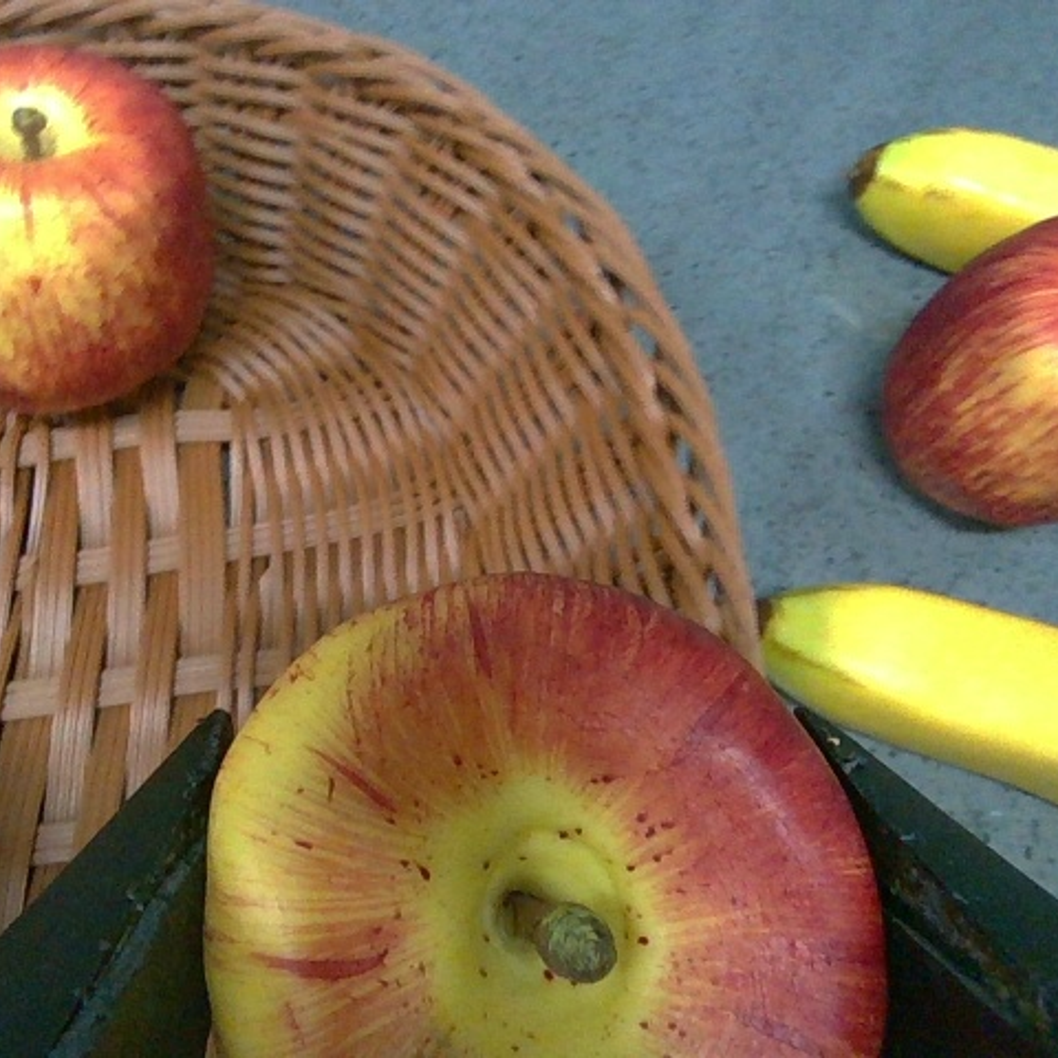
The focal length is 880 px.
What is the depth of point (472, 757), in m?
0.075
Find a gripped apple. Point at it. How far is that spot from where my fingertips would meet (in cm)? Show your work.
Where the fingertips would meet: pixel (493, 728), depth ≈ 10.2 cm
Gripped apple: pixel (527, 821), depth ≈ 7.4 cm
Forward = object depth - fingertip depth = 7.4 - 10.2 = -2.8 cm
Right of the fingertips ≈ 0.1 cm
Down from the fingertips ≈ 0.2 cm
Distance = √(forward² + right² + down²) = √((-2.8)² + 0.1² + 0.2²) = 2.8 cm
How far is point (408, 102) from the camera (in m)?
0.200
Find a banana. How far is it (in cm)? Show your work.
Position in the image: (992, 693)
Edges: (927, 754), (985, 609)
Apparent size = √((985 - 927)² + (754 - 609)²) = 156 px
Physical size ≈ 3.5 cm
Depth = focal length × physical size / apparent size = 880 × 3.5 / 156 = 19.7 cm
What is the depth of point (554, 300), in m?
0.189
